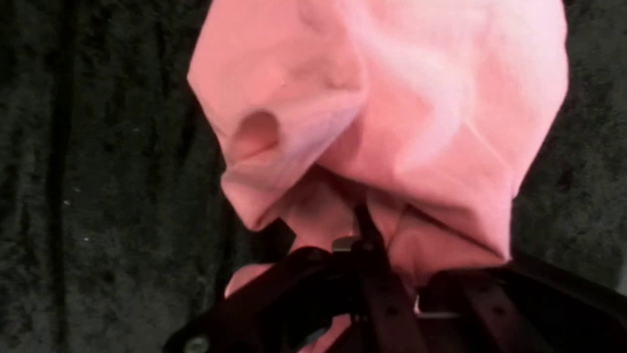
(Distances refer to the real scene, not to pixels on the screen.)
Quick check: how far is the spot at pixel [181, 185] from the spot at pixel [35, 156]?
7 cm
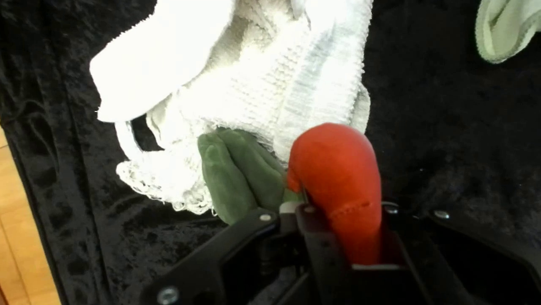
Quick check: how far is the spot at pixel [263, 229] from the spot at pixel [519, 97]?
23 cm
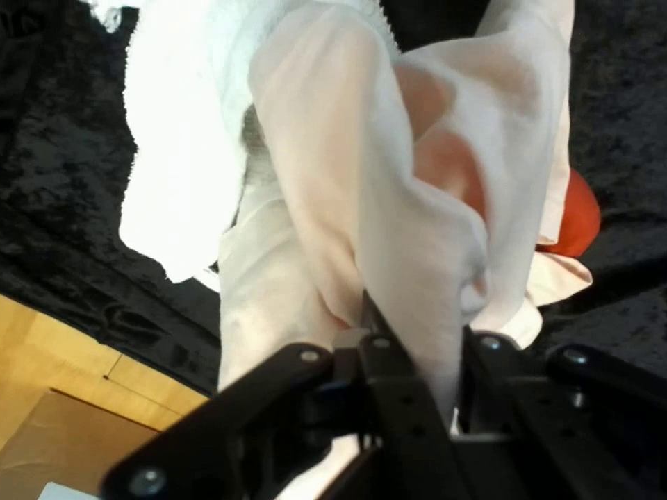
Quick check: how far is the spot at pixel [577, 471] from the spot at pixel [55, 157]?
37 cm
